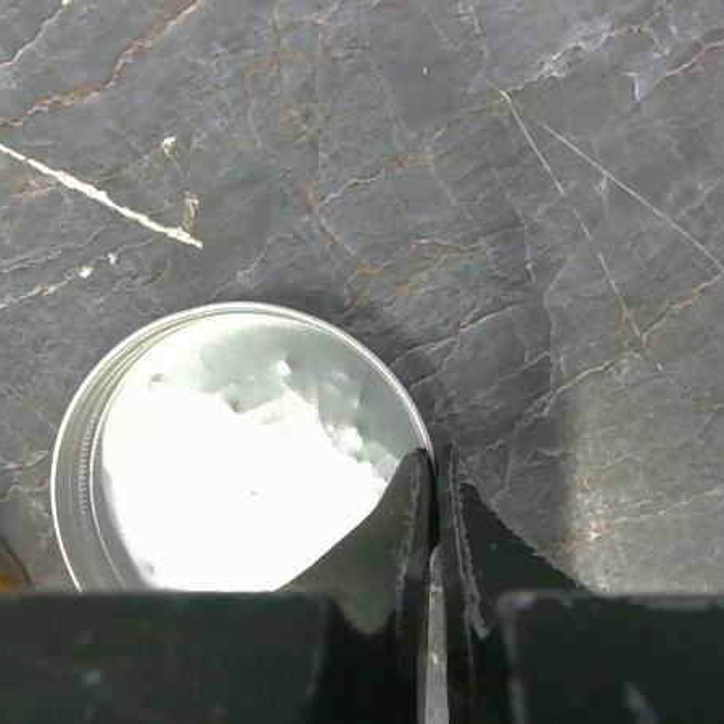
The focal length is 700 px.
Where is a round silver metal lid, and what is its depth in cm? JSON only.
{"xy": [240, 430], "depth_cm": 15.8}
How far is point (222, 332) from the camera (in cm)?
15.6
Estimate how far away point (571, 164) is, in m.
0.149
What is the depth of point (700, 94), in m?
0.146
